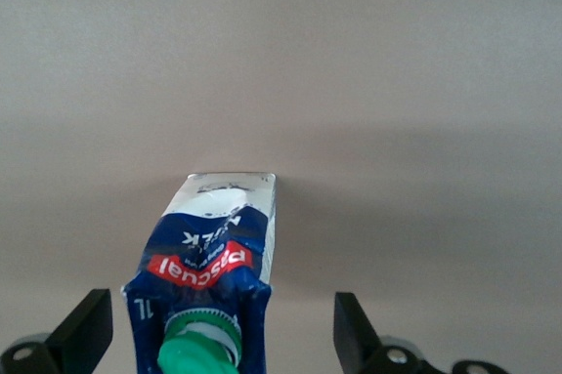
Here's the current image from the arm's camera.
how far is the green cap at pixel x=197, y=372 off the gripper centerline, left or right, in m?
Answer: 0.009m left
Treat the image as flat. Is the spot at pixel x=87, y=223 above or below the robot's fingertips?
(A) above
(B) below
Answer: (A) above
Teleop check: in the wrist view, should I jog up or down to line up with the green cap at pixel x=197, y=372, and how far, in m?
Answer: 0.014m down
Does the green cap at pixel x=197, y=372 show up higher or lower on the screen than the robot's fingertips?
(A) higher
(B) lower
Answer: (B) lower
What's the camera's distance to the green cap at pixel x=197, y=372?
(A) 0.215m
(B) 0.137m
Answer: (B) 0.137m
